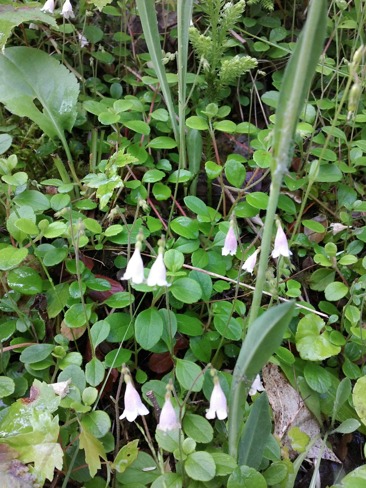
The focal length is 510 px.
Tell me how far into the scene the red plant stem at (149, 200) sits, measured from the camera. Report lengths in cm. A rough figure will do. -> 23 centimeters
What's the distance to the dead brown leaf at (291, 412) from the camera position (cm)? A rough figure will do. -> 19 centimeters
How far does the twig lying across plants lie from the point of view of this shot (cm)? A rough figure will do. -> 19 centimeters
